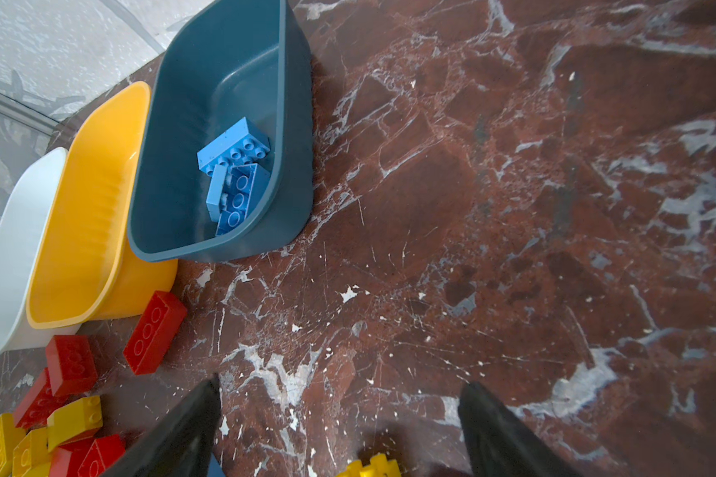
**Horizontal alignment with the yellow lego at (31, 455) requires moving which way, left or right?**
left

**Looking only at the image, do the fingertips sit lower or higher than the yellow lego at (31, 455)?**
higher

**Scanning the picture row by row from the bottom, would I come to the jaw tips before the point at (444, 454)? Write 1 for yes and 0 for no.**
0

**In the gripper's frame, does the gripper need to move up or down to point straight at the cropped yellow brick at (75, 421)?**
down

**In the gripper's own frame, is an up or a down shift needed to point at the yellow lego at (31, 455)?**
down

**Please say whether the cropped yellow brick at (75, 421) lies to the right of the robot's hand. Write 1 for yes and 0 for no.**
0

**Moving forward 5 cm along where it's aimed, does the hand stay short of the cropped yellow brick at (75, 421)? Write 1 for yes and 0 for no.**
1

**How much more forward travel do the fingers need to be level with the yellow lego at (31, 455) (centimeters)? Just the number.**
8.6

